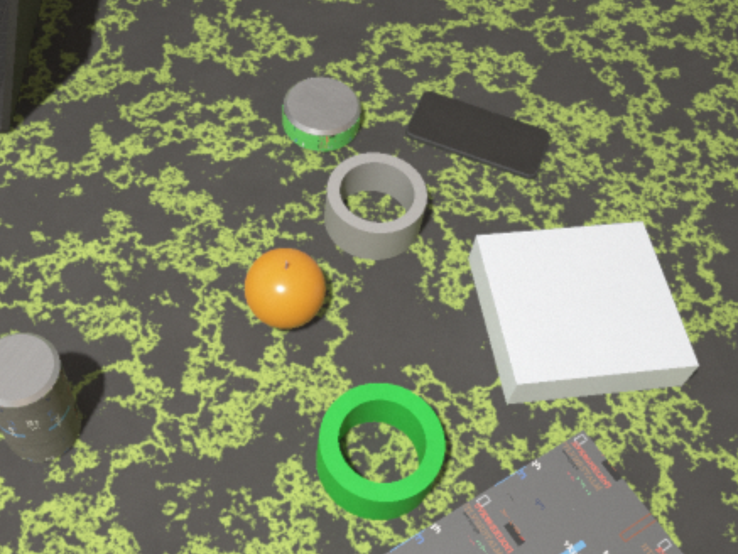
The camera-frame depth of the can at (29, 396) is 74 cm.
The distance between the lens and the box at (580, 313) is 93 cm.
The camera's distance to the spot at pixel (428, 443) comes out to 84 cm.
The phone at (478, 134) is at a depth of 108 cm.
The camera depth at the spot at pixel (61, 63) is 109 cm.
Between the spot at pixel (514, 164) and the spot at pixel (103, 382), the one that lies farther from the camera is the spot at pixel (514, 164).
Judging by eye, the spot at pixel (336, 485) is 82 cm from the camera.
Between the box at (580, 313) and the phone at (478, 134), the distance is 26 cm.
